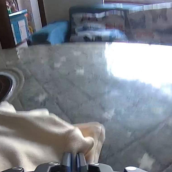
depth reading for the garment at pixel (x=1, y=139): 7.1 inches.
less depth (point (x=157, y=117) vs point (x=115, y=147)): Point (x=115, y=147).
the garment at pixel (x=1, y=139)–point (x=115, y=147) distance: 5.6 inches.
point (x=161, y=126) depth (from camera): 8.5 inches.
3D dist point (x=105, y=150) to point (x=157, y=117): 4.0 inches.
closest to lens, point (x=6, y=82) or point (x=105, y=150): Point (x=105, y=150).
